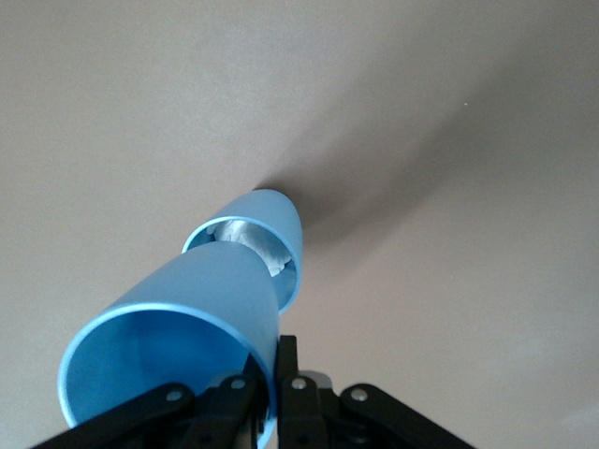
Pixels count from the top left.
Between the grey-blue cup located at (270,220) and the held cup located at (178,327), the one that lies farther from the camera is the grey-blue cup.
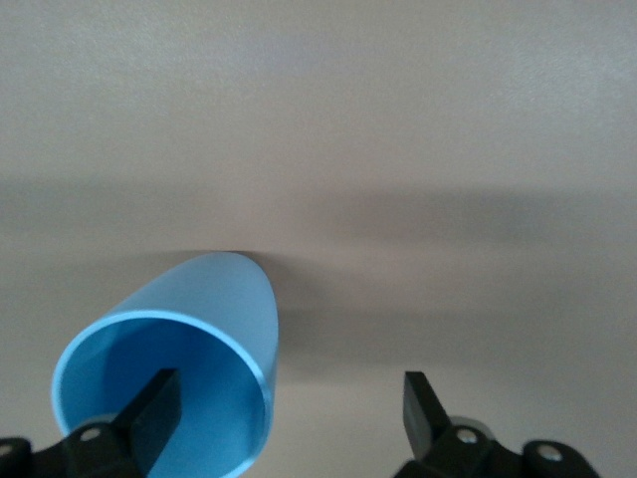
Between the cup located at (215,308) and pixel (25,37), the one that lies farther from the camera is pixel (25,37).
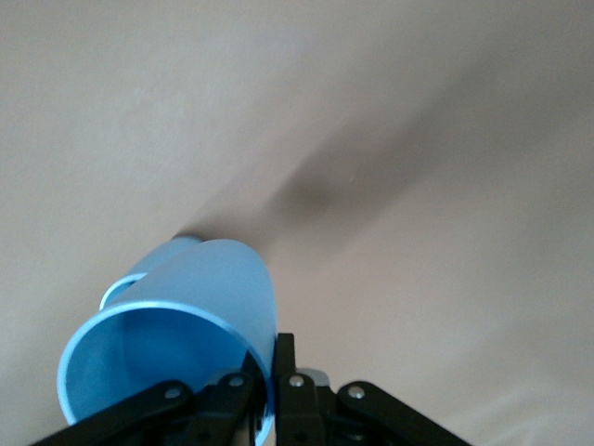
Between pixel (31,167) and the held cup located at (177,345), the one that lies farther from the camera is pixel (31,167).
